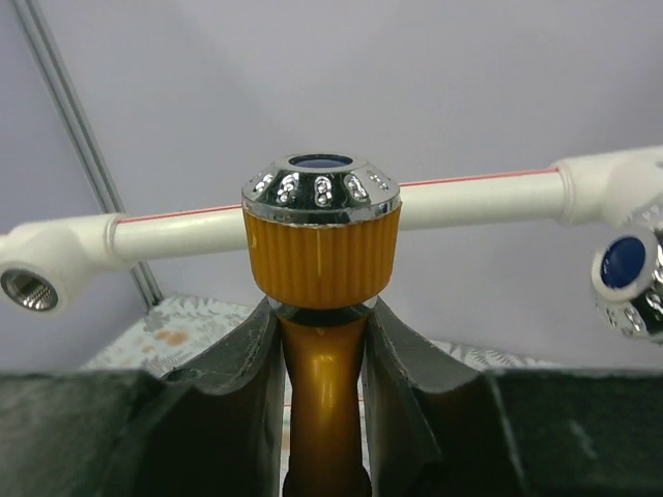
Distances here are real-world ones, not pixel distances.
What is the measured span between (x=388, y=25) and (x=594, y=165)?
35.9 cm

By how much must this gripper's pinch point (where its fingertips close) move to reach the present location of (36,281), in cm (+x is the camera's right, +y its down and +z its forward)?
(-14.2, -0.2, 4.8)

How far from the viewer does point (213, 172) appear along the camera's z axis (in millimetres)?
680

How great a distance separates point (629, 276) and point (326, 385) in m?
0.085

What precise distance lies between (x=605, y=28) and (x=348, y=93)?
27.6cm

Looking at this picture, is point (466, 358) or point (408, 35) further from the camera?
point (466, 358)

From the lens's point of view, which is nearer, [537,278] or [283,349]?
[283,349]

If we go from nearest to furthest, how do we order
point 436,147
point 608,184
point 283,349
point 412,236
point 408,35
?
point 283,349, point 608,184, point 408,35, point 436,147, point 412,236

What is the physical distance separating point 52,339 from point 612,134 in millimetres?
920

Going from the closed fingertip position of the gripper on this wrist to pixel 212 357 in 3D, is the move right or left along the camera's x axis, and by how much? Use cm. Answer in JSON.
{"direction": "left", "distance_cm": 2.2}

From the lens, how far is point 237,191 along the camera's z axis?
2.223 ft

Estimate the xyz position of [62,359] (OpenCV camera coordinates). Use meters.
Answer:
(-0.508, 0.209, 0.763)

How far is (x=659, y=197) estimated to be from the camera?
15.6cm

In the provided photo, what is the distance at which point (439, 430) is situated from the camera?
5.1 centimetres

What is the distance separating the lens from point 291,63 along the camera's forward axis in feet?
1.747

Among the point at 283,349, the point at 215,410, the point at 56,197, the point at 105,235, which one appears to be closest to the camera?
the point at 215,410

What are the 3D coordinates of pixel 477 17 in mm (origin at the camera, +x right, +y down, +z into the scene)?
(155, -246, 424)

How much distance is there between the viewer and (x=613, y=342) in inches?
21.17

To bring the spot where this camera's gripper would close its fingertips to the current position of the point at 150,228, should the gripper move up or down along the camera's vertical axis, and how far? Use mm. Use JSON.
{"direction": "up", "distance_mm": 29}

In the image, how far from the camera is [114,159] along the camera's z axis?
2.512 ft

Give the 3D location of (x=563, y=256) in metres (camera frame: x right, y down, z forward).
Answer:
(0.296, 0.008, 0.511)

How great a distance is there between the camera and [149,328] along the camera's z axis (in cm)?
80.2

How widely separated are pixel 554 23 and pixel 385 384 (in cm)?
45.8

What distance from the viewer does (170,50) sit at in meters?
0.598

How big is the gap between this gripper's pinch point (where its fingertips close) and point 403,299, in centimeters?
51.9

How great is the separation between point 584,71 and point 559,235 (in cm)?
18.9
